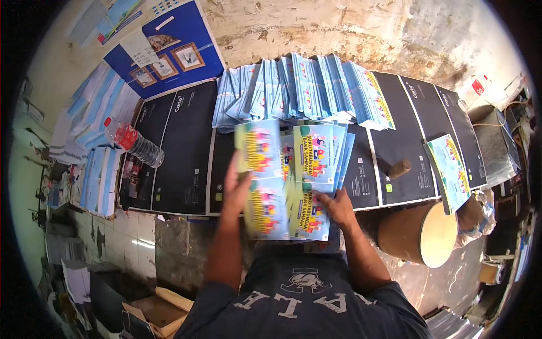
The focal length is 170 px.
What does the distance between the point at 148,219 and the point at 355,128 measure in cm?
187.9

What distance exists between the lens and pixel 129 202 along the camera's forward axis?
1.906 feet

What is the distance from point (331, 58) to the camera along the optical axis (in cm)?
59.1

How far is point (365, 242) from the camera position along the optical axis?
0.35m

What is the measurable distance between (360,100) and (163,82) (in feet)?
3.04

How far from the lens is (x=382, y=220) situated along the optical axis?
1063 millimetres

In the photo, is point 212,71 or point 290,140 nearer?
point 290,140

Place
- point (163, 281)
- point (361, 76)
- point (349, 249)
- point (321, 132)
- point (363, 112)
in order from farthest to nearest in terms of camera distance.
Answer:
point (163, 281)
point (361, 76)
point (363, 112)
point (321, 132)
point (349, 249)

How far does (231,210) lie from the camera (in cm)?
40.6

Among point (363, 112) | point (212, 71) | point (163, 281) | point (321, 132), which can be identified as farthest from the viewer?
point (163, 281)

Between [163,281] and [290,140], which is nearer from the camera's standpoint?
[290,140]

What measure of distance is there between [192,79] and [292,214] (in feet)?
2.53

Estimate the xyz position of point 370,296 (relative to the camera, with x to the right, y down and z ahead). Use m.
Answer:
(0.196, 0.257, 0.247)

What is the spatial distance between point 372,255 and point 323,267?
13.0cm

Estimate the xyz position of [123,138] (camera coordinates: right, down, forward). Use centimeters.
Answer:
(-50.2, -10.6, 40.0)

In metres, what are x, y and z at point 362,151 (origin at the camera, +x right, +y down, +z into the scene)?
(0.298, -0.068, 0.540)

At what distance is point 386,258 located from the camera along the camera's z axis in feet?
3.37

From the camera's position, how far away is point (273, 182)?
1.374ft

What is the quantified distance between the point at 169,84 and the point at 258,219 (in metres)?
0.81

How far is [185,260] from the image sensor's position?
1240mm

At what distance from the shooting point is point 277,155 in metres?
0.43

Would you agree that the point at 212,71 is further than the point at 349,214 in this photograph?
Yes

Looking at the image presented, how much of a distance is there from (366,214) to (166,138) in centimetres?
136.0
